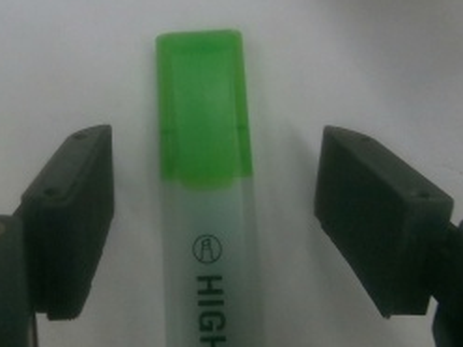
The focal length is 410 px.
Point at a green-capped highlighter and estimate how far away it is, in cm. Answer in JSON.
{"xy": [213, 305], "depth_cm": 9.5}
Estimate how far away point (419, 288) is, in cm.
6.9
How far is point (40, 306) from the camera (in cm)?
6.8
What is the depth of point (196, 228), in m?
0.099
